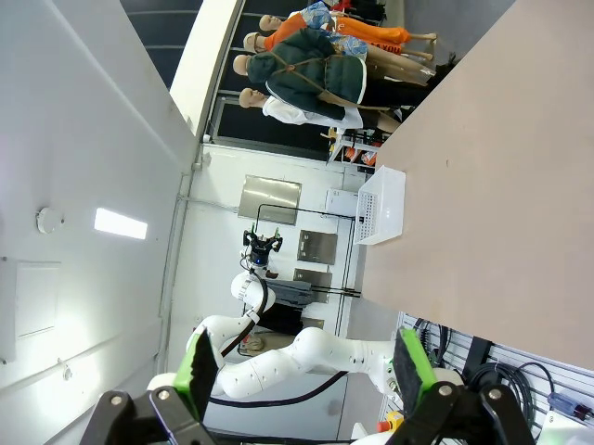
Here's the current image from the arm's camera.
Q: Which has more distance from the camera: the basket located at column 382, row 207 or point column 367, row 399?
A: The more distant is point column 367, row 399.
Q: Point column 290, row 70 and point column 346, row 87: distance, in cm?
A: I get 37.6 cm.
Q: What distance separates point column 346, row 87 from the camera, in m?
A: Somewhere near 2.003 m.
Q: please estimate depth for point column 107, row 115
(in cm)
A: Estimated at 201.4 cm.
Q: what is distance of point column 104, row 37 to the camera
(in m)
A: I'd say 1.670 m.
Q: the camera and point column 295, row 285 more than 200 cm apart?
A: Yes.
